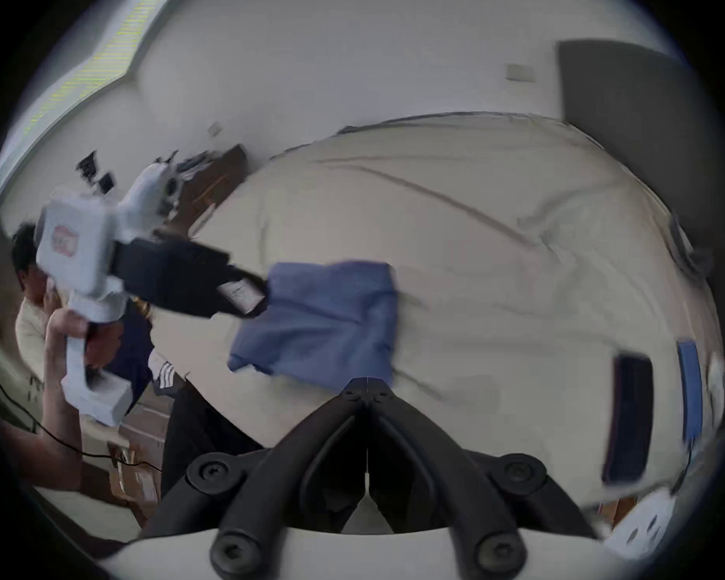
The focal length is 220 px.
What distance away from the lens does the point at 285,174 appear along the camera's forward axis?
0.94m

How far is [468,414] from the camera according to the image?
18.9 cm

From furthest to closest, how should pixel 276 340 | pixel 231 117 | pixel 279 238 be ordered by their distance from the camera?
pixel 231 117, pixel 279 238, pixel 276 340

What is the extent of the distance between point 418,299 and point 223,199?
1.74m

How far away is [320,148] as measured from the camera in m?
1.05

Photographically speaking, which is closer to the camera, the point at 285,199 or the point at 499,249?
the point at 499,249

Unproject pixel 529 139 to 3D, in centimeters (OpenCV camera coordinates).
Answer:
(59.2, -53.8, 51.5)

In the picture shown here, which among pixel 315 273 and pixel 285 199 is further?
pixel 285 199

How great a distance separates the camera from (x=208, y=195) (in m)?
1.24

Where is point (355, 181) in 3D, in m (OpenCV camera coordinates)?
(-0.023, -0.320, 0.605)

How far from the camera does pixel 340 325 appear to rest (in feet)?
0.86

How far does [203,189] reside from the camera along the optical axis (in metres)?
1.20

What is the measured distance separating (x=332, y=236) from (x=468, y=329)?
33.1 centimetres

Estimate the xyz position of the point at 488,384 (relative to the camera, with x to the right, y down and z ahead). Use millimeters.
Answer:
(136, 102, 200)

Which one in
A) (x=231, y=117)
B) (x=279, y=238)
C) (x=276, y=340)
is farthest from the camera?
(x=231, y=117)

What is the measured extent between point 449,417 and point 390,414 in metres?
0.17

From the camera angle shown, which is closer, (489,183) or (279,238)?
(489,183)

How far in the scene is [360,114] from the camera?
1.08 meters

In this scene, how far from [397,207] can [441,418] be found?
1.326ft

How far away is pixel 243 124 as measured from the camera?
1.23 metres

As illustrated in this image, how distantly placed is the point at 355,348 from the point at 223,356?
0.27 m

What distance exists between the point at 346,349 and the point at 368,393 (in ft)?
0.51

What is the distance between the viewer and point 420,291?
0.998 feet
